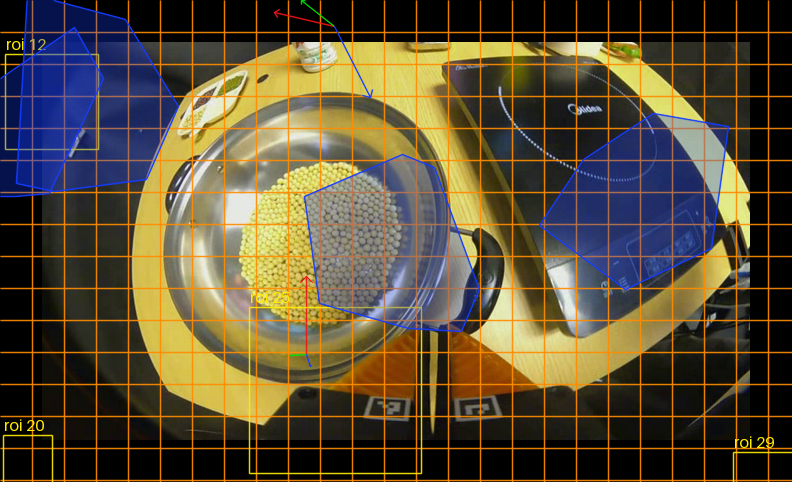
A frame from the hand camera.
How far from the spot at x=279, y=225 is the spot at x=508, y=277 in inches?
9.0
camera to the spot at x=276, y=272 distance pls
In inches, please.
9.5
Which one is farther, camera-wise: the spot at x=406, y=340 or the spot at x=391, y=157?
spot at x=391, y=157
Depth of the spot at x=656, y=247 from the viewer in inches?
5.7
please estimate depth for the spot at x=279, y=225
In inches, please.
10.0
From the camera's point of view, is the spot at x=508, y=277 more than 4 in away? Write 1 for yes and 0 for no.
1
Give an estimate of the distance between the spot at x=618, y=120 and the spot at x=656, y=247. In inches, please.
6.4
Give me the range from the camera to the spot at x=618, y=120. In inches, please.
7.1
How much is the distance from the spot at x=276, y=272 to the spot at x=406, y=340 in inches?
6.7
